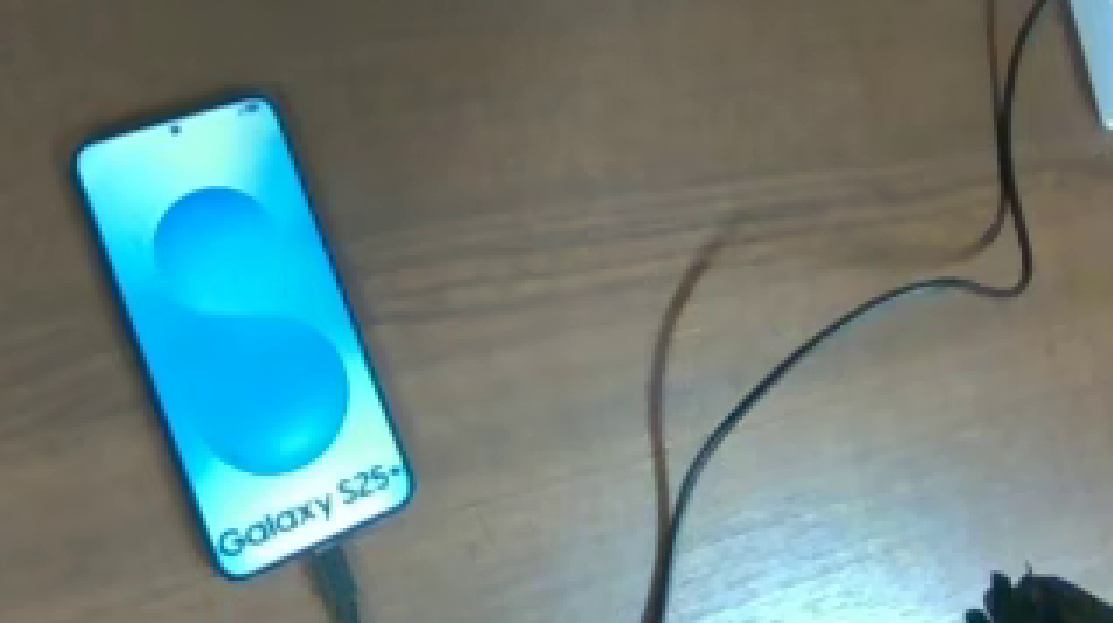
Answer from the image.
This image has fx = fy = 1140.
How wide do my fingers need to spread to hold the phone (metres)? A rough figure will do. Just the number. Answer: 0.07
